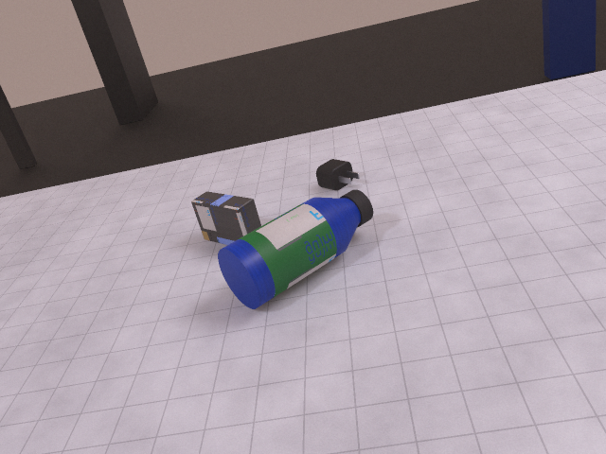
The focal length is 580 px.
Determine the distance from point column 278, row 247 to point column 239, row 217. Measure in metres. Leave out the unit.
0.09
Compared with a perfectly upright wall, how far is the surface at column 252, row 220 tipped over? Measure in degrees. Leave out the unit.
0
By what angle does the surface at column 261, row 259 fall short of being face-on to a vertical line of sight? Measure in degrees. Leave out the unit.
50
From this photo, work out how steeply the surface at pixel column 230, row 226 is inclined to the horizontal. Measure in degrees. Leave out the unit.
90
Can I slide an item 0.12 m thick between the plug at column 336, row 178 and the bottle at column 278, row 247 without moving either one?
no
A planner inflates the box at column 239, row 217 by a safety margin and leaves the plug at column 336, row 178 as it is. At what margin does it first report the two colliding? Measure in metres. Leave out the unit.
0.10
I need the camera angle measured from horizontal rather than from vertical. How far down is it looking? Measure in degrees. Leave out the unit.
27
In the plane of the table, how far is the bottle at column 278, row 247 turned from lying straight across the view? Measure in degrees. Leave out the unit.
39
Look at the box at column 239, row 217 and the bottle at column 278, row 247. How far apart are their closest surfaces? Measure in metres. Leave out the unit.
0.04
